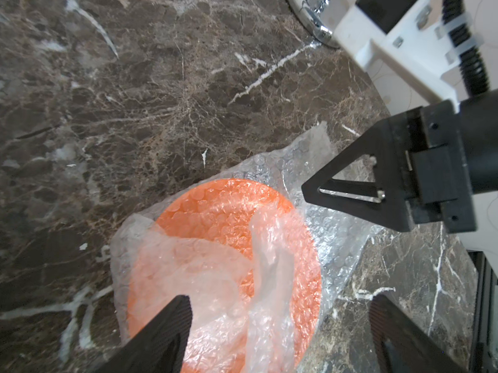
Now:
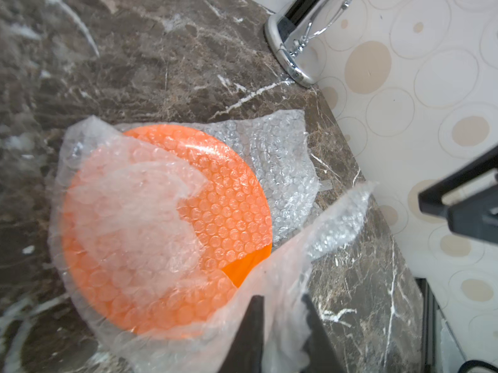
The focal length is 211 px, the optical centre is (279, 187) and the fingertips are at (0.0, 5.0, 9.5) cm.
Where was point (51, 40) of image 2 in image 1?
[75, 50]
